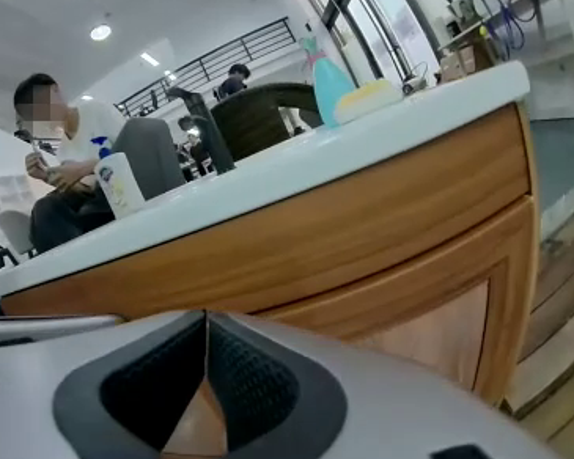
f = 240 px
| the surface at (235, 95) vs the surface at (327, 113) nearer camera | The surface at (327, 113). |
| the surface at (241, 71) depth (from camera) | 236 cm. |
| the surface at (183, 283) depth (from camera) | 16 cm. |
